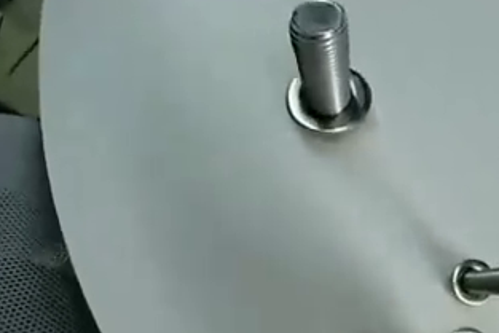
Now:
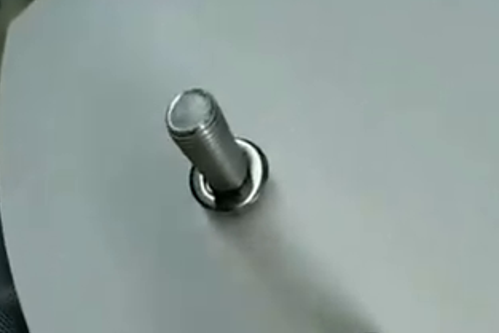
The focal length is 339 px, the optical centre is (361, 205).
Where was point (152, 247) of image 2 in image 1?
[238, 175]
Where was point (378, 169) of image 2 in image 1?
[468, 101]
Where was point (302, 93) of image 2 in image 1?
[388, 29]
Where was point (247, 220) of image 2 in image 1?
[344, 145]
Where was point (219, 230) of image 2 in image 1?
[315, 152]
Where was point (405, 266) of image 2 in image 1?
[498, 192]
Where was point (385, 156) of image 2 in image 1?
[473, 90]
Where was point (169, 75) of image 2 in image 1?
[245, 12]
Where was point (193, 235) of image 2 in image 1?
[286, 160]
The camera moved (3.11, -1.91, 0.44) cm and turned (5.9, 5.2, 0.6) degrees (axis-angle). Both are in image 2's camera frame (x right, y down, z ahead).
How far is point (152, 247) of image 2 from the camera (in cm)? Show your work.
Match in image 1: (238, 175)
Lens distortion: too large to triangulate
Depth by eye ≈ 14.3 cm
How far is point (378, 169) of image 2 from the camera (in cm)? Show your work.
Match in image 1: (468, 101)
Lens distortion: too large to triangulate
Depth by eye ≈ 16.7 cm
